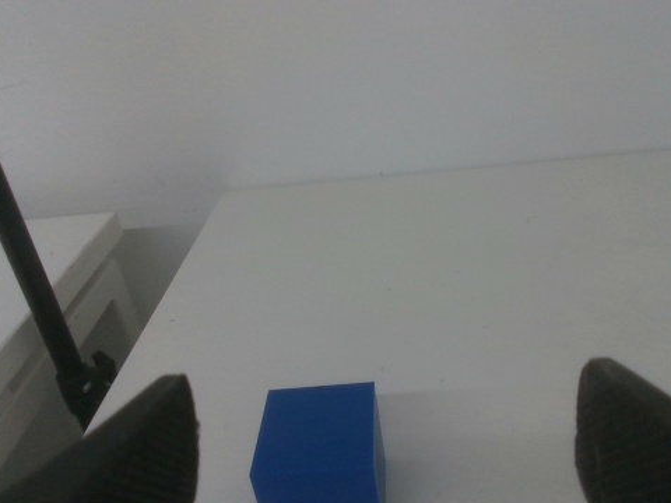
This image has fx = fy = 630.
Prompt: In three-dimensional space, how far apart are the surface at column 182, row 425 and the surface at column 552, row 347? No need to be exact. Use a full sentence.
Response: Going straight from the surface at column 182, row 425 to the surface at column 552, row 347 covers 12 inches.

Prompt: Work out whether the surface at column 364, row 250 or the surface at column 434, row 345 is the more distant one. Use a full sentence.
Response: Between the surface at column 364, row 250 and the surface at column 434, row 345, the object deeper in the scene is the surface at column 364, row 250.

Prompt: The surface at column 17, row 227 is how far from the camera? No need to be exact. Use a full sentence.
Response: The image puts the surface at column 17, row 227 at a depth of 18 inches.

